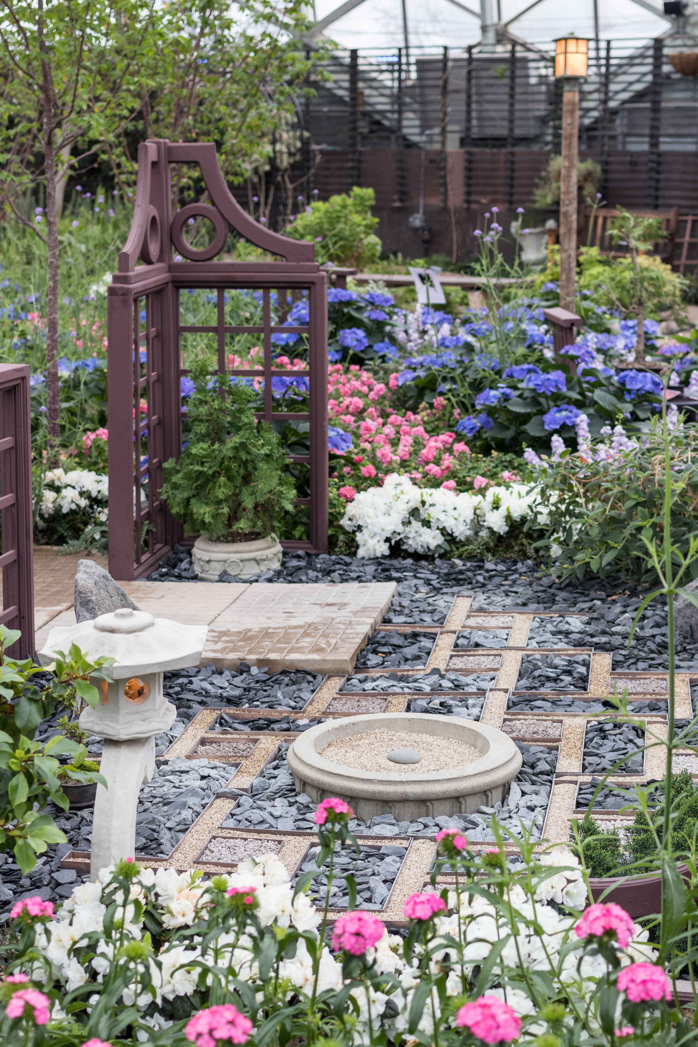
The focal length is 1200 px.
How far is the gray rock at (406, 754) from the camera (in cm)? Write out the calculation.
Edge pixels: (387, 756), (420, 756)
Actual span ≈ 8.4 cm
Apparent span = 420 - 387 = 33 px
Depth = focal length · actual span / apparent span = 1200 · 8.4 / 33 = 305.5 cm
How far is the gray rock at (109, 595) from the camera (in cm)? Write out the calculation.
Edge pixels: (74, 607), (138, 607)
Actual span ≈ 18.2 cm
Apparent span = 138 - 74 = 64 px
Depth = focal length · actual span / apparent span = 1200 · 18.2 / 64 = 341.2 cm
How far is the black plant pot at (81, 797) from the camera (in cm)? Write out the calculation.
Edge pixels: (61, 787), (96, 787)
Actual span ≈ 8.9 cm
Apparent span = 96 - 61 = 35 px
Depth = focal length · actual span / apparent span = 1200 · 8.9 / 35 = 305.1 cm
